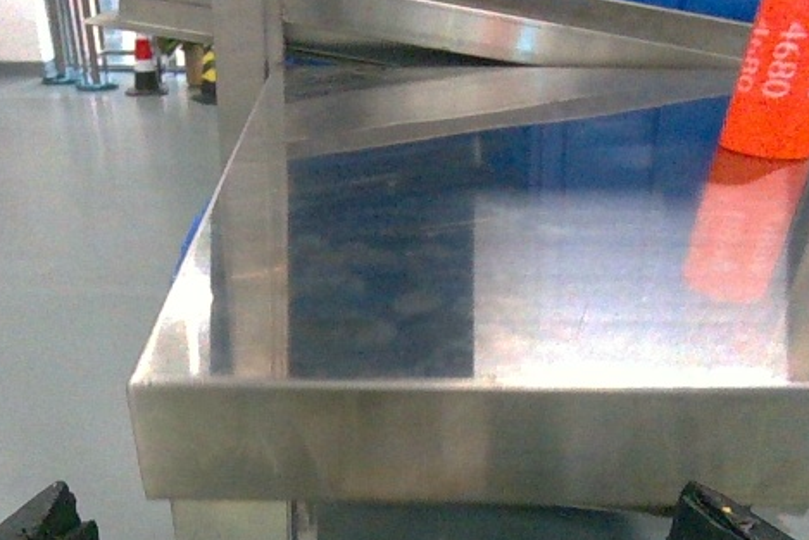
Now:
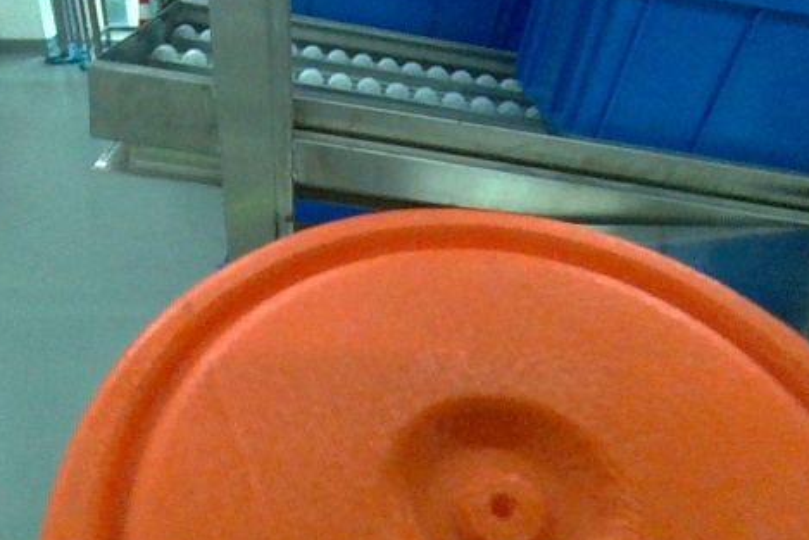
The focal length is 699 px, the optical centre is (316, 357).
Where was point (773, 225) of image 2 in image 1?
hidden
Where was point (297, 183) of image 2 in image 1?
[287, 27]
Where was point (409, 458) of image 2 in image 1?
out of view
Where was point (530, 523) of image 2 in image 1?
out of view
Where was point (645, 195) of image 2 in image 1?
[636, 41]
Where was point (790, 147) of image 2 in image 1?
hidden
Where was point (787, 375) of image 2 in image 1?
moved
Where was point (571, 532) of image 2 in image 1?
out of view
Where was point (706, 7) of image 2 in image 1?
out of view
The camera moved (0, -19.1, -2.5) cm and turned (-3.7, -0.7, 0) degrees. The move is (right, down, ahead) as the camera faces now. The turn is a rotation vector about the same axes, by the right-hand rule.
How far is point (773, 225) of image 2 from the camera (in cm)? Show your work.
In image 1: hidden, so can't triangulate
Depth ~ 67.3 cm
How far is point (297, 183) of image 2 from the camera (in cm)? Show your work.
In image 1: (287, 27)
Lens distortion: small
Without the rotation = (287, 27) rotated by (3.7, 0.7, 0) degrees = (295, -30)
Parallax in y = -30 - 183 = -213 px
Pixels from centre = -30 - 357 = -387 px
Depth = (focal length * move down - pixels from centre * move ahead) / parallax = (699 * (-19.1) - (-387) * (-2.5)) / (-213) = (-13350.9 - 967.5) / (-213) = -14318.4 / (-213) = 67.2 cm
